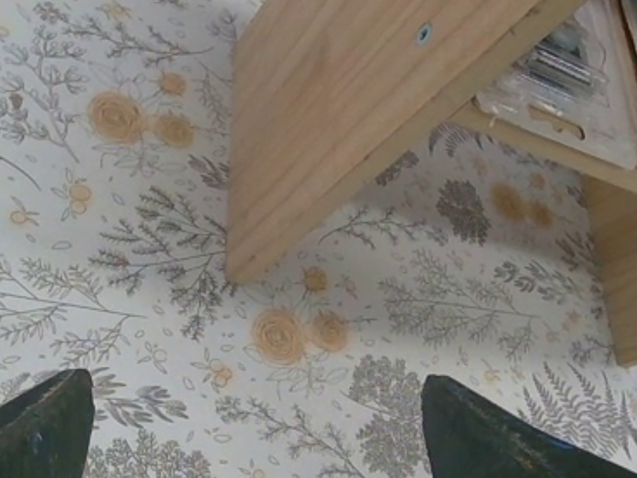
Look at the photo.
> What's the z-distance of the spot at (x=289, y=343) from the camera in inches? Roughly is fine. Return JSON.
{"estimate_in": 18}
> Estimate depth: the spot at (x=464, y=108). Report lengths in inches. Roughly is fine. Return JSON.
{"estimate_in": 12}
> What's the distance to the spot at (x=613, y=262) from the camera position in inches? Roughly is fine. Return JSON.
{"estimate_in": 26}
> What is the depth value of the spot at (x=128, y=148) in inches? Roughly is fine. Return JSON.
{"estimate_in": 18}
> Which one's further back, the spot at (x=482, y=28) or the spot at (x=231, y=187)? Return JSON.
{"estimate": "spot at (x=231, y=187)"}
